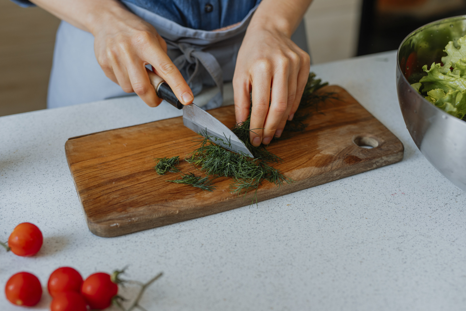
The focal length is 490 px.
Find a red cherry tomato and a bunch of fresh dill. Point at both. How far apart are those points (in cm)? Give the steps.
Red cherry tomato: at (23, 289), depth ≈ 41.7 cm
Bunch of fresh dill: at (245, 163), depth ≈ 54.1 cm
Gap in the image plane ≈ 21.8 cm
Depth gap = 54.1 − 41.7 = 12.4 cm
Distance = √(gap in the image plane² + depth gap²) = √(21.8² + 12.4²) = 25.1 cm
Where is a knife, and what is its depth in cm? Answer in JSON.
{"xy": [200, 119], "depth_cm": 58.4}
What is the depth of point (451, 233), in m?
0.498
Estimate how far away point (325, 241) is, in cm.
49.1
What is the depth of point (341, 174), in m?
0.563
